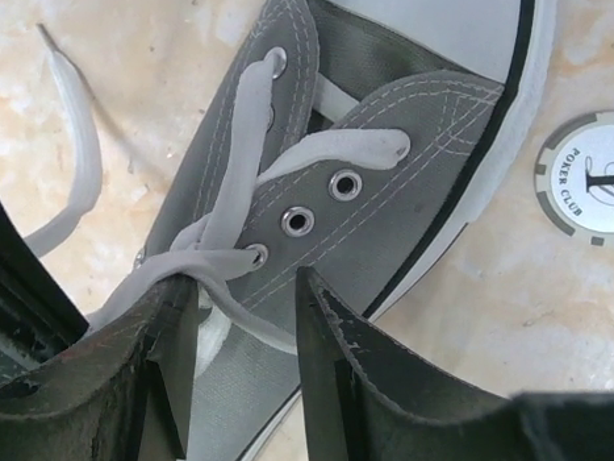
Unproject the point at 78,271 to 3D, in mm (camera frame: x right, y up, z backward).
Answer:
(-102, -18, -247)

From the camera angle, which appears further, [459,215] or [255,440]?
[255,440]

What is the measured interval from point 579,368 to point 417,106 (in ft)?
0.323

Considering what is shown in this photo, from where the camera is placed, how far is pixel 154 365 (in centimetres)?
8.9

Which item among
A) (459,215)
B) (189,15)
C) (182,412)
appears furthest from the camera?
(189,15)

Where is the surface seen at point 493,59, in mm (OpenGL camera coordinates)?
(49, 45, -153)

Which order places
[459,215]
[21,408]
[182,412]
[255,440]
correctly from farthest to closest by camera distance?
[255,440] > [459,215] > [182,412] > [21,408]

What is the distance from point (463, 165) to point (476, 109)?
0.053ft

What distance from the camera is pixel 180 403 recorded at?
118 millimetres

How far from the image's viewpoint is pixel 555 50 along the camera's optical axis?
0.180m

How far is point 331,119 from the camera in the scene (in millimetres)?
163

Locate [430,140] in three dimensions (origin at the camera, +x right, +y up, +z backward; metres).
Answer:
(0.033, 0.025, -0.156)

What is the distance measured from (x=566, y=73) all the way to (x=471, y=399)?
141 millimetres

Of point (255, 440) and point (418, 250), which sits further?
point (255, 440)

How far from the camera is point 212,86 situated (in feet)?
0.717

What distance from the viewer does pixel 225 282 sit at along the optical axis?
6.04 inches

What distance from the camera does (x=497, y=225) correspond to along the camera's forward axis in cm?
18.9

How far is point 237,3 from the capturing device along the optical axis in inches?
8.38

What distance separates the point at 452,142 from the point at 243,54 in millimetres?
67

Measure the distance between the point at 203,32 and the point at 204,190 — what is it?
3.13 inches

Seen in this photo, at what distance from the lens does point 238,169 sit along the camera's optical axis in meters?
0.151

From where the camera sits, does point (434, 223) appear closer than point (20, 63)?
Yes
